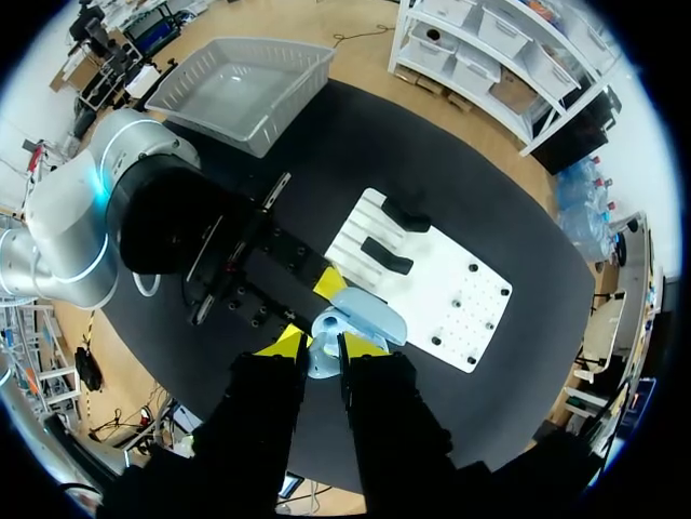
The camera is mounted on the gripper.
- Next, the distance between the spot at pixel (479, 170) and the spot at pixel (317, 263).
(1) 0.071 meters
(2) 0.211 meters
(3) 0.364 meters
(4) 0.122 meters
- (3) 0.364 meters
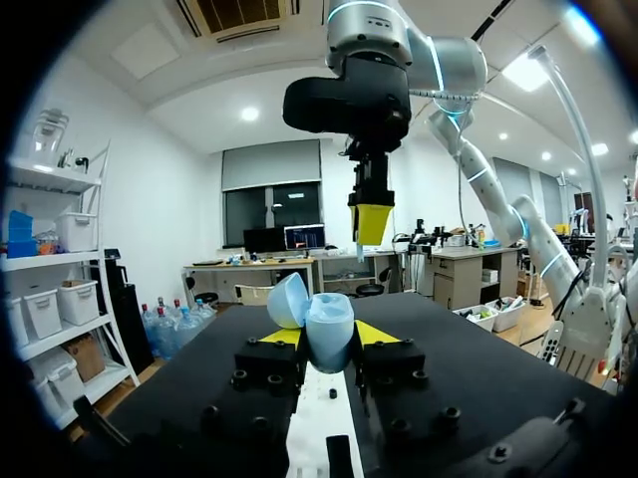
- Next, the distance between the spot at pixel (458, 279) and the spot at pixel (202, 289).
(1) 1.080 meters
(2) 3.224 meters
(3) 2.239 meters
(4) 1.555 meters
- (2) 3.224 meters
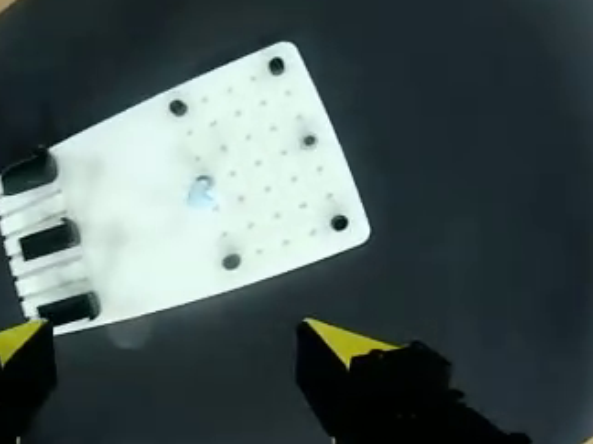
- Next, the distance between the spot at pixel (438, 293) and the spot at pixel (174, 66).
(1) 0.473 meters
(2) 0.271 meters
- (2) 0.271 meters
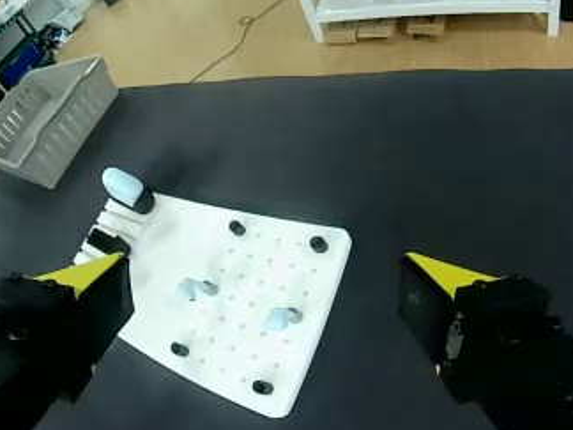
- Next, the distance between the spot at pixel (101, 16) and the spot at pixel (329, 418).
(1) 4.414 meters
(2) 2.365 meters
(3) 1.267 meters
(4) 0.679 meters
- (1) 4.414 meters
